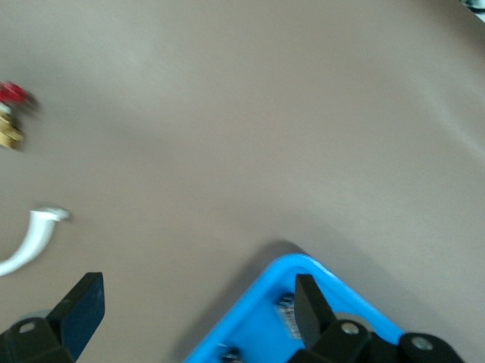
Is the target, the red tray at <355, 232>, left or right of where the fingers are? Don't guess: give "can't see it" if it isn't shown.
can't see it

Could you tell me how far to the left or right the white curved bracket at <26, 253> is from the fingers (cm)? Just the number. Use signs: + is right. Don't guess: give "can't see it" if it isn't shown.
-22.4

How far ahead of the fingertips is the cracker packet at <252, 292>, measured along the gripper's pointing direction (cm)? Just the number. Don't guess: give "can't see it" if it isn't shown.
can't see it

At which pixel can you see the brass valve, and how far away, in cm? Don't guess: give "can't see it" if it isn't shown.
<0, 119>, 37.4 cm

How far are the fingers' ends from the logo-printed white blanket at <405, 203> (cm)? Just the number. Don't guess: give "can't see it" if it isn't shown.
can't see it

